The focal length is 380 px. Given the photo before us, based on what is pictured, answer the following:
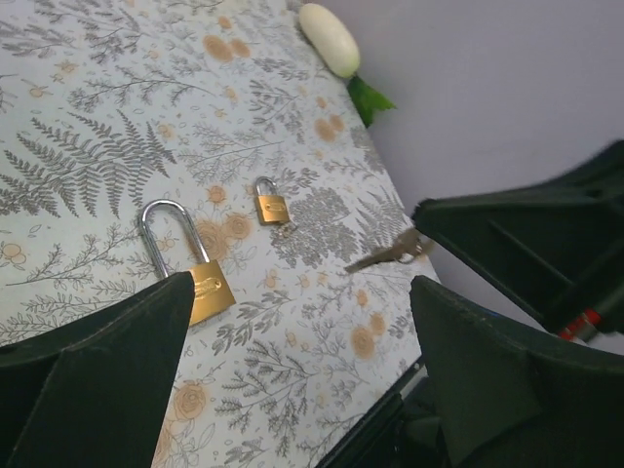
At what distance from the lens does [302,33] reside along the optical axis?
62.2 cm

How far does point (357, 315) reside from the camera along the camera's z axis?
1.529ft

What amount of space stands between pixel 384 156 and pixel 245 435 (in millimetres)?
500

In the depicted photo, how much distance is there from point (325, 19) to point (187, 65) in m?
0.276

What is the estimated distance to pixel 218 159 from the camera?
41.4 centimetres

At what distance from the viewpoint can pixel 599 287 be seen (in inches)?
6.95

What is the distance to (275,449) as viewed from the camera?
337 mm

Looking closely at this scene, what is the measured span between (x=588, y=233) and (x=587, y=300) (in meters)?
0.033

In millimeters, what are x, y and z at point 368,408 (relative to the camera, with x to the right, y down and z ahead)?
(71, 190, 424)

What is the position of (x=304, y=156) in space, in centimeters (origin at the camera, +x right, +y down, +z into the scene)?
(0.0, -10.8, 51.1)

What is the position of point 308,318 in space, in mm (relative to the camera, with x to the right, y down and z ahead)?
(5, 88, 416)

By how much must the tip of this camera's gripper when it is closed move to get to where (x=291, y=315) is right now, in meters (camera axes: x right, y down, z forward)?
(-0.013, 0.064, 0.252)

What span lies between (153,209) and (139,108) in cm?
10.7

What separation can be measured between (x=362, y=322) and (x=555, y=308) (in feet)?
0.966

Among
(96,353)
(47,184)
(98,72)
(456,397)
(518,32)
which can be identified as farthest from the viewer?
(518,32)

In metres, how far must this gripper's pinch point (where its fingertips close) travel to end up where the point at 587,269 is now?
0.140

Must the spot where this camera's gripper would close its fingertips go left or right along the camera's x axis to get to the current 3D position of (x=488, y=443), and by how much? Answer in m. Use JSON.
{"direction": "right", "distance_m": 0.043}

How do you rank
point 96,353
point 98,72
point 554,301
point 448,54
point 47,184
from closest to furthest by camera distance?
point 96,353 < point 554,301 < point 47,184 < point 98,72 < point 448,54

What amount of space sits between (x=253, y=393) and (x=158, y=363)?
251 mm

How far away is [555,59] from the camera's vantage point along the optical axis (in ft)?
1.596

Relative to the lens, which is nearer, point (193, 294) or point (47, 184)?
point (193, 294)

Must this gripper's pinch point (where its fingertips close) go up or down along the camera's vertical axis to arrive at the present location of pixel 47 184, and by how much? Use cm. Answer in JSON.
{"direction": "up", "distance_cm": 5.9}

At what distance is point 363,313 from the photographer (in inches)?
18.67

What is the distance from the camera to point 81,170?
12.41 inches

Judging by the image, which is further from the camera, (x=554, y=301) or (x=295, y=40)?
(x=295, y=40)

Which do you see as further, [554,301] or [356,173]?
[356,173]

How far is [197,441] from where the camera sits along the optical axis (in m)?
0.298
